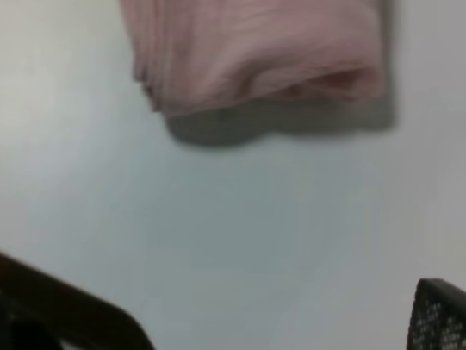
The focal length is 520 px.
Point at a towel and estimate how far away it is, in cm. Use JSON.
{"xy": [259, 41], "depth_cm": 33.4}
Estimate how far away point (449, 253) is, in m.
0.353
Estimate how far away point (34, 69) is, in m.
0.404
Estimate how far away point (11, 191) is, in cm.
38.4
